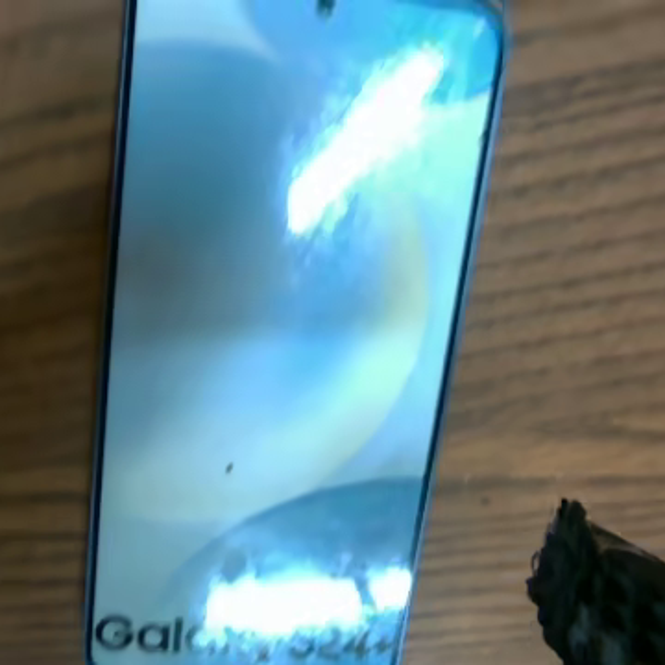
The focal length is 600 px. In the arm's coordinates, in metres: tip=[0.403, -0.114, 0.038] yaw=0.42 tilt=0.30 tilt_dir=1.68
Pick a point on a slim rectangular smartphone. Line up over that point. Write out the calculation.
Slim rectangular smartphone: at (309, 108)
Where the gripper would land: (245, 453)
Gap right in the image ≈ 0.012 m
Gap up in the image ≈ 0.074 m
Image right, in the arm's axes = (cos(yaw), sin(yaw)) = (cos(0.42), sin(0.42)) = (0.913, 0.408)
Image up, in the arm's axes = (-sin(yaw), cos(yaw)) = (-0.408, 0.913)
Move = gap right · image right + gap up · image up = 0.012 · (0.913, 0.408) + 0.074 · (-0.408, 0.913) = (-0.019, 0.072) m
New position = tip + move = (0.403, -0.114) + (-0.019, 0.072) = (0.384, -0.042) m
Distance to move = √((-0.019)² + 0.072²) = 0.074 m
Lined up already (within 0.02 m)? 0.074 ≥ 0.02, so no
